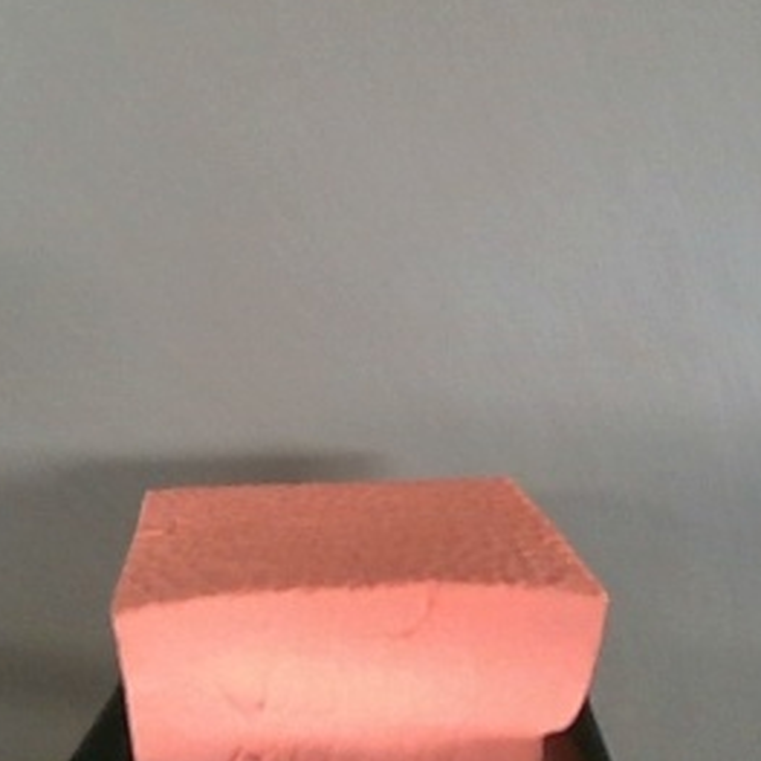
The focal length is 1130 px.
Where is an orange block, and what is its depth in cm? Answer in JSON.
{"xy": [354, 658], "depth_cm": 13.2}
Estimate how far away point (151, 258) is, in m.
0.215
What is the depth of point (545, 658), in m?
0.135
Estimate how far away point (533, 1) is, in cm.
22.7
